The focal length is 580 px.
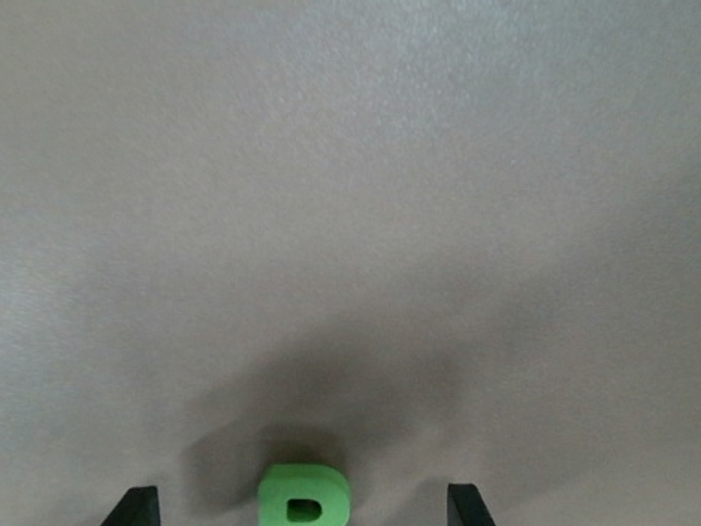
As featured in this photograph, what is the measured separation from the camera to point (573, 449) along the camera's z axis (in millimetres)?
159

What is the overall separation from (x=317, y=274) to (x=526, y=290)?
0.056m

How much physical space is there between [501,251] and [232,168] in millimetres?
73

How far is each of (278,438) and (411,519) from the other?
4.5 cm

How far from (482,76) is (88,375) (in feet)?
0.430

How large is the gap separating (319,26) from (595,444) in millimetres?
134

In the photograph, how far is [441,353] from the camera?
156 mm

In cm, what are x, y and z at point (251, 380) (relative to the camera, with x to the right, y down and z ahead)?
(-2.7, 3.2, 15.7)

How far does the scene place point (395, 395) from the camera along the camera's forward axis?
157mm

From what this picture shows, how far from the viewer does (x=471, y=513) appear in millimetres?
131

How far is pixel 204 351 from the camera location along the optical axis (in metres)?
0.156

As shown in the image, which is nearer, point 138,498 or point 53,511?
point 138,498

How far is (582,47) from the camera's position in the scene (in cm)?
14.7

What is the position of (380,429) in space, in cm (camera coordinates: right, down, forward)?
(0.8, 4.6, 15.8)

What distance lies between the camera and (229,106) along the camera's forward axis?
149mm

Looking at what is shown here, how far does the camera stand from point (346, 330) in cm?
15.5

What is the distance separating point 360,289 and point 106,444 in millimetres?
84

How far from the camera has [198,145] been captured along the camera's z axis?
150mm

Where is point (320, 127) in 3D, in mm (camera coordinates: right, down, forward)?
(-8, -34, 149)
